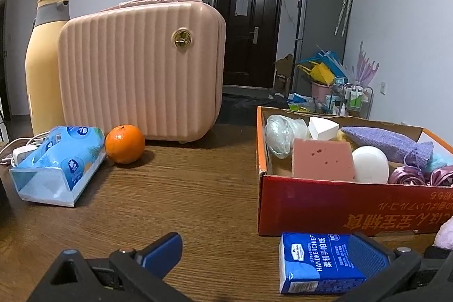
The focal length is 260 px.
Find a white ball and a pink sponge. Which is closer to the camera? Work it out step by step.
White ball: at (370, 160), depth ~ 31.7 cm
Pink sponge: at (316, 160), depth ~ 28.5 cm
Comparison: 28.5 < 31.7
Answer: pink sponge
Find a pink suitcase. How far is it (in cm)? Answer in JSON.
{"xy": [142, 63], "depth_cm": 34.0}
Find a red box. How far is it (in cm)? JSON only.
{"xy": [293, 204], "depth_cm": 23.3}
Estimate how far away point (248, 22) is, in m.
4.01
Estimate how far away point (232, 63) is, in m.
4.38
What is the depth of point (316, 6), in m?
2.40
